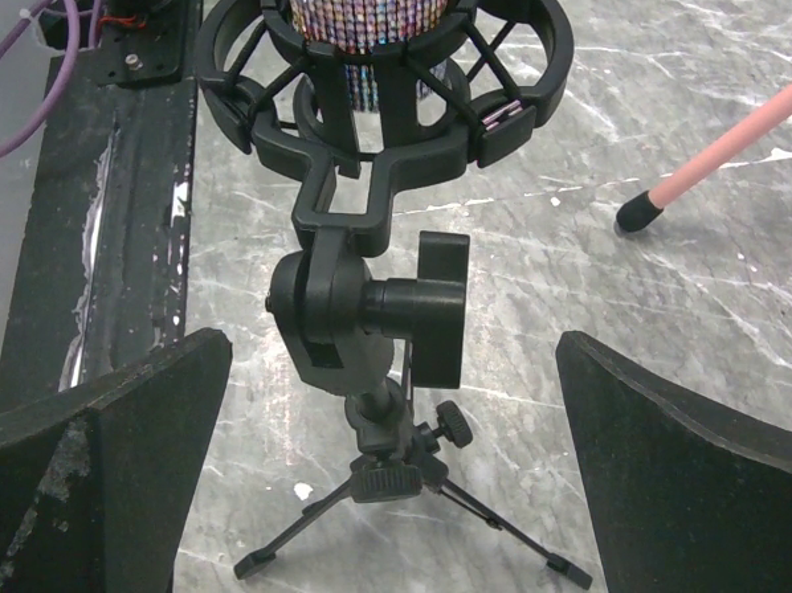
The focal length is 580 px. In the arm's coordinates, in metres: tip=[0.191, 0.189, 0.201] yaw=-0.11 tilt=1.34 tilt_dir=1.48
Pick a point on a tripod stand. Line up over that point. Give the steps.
Tripod stand: pixel (343, 314)
Spot straight below the gripper: (388, 344)
Error right in the image ≈ -0.003 m
Error up in the image ≈ -0.011 m (as if seen from straight overhead; perspective puts the point's pixel above the landing spot)
Image right, in the arm's axes = (cos(yaw), sin(yaw)) = (cos(-0.11), sin(-0.11)) = (0.994, -0.110)
Image up, in the arm's axes = (-sin(yaw), cos(yaw)) = (0.110, 0.994)
Move = error right * image right + error up * image up = -0.003 * (0.994, -0.110) + (-0.011) * (0.110, 0.994) = (-0.004, -0.011) m
New position = tip + move = (0.191, 0.189) + (-0.004, -0.011) = (0.187, 0.178) m
Distance to move = sqrt((-0.004)^2 + (-0.011)^2) = 0.012 m
Lined up already (within 0.02 m)? 0.012 < 0.02, so yes
